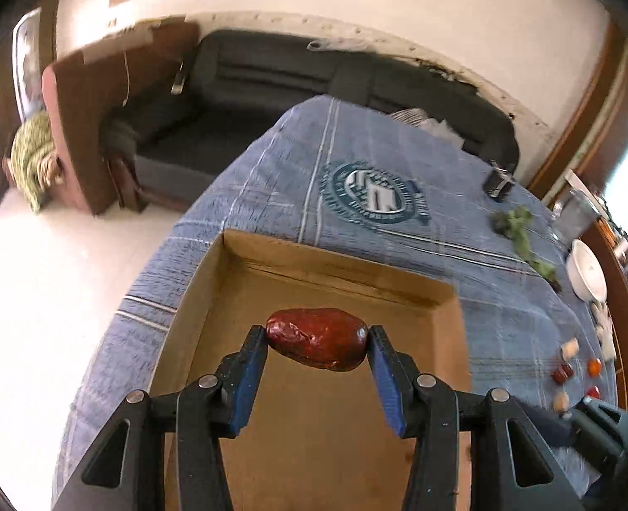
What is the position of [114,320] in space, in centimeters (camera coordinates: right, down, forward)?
(-15.8, 4.9, 15.2)

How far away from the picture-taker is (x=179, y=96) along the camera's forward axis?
100.0cm

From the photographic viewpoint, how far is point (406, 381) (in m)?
0.074

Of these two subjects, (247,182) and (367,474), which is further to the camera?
(247,182)

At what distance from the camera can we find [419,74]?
3.041 feet

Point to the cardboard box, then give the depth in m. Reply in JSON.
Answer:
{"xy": [335, 271], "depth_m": 0.201}

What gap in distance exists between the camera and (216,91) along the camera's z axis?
1058 mm

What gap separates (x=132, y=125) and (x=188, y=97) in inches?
14.92

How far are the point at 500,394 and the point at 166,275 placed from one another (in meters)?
0.223

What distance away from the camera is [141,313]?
0.160m

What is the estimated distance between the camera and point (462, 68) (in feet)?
3.050

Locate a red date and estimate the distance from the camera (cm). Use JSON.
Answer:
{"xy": [317, 338], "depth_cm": 10.1}

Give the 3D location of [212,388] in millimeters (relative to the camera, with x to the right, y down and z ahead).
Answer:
(-33, 43, 71)

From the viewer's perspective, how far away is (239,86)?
3.439ft

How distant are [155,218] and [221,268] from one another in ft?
3.988

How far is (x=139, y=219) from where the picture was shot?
1.105m

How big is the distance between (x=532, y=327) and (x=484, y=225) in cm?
17.7

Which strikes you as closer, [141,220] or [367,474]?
[367,474]

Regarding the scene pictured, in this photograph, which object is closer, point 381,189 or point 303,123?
point 381,189
